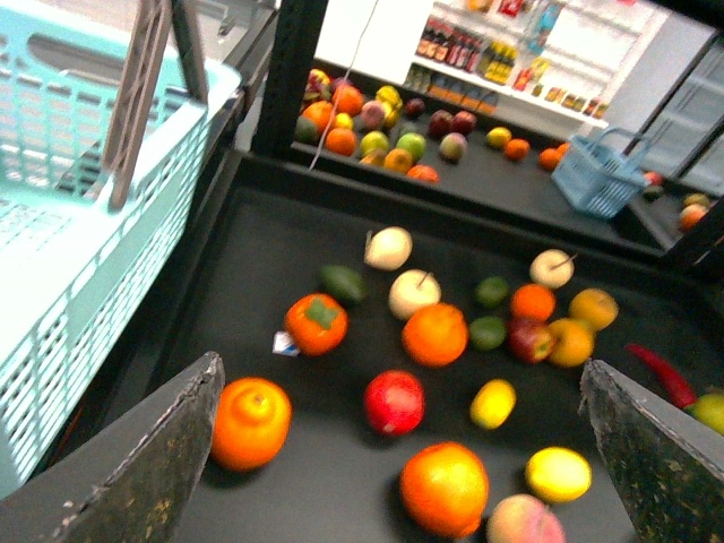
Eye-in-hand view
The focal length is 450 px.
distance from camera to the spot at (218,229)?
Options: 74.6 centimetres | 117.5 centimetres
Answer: 74.6 centimetres
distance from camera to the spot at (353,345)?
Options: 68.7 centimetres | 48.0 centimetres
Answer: 68.7 centimetres
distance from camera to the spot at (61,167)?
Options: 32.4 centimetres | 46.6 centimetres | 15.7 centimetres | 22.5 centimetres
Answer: 46.6 centimetres
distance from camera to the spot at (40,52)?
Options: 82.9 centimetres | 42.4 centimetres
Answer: 42.4 centimetres
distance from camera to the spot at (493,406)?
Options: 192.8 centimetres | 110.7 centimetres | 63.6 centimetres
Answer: 63.6 centimetres
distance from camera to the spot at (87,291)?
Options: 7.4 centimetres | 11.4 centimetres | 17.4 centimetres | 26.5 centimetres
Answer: 26.5 centimetres
